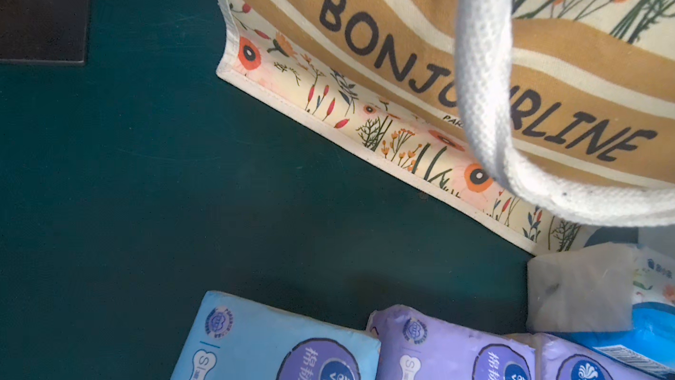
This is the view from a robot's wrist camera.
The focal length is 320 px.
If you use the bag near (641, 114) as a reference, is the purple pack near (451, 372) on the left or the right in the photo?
left
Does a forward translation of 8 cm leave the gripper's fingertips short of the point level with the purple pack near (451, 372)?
no
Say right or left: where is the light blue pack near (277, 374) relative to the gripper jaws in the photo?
left
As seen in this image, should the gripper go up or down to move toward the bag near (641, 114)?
up
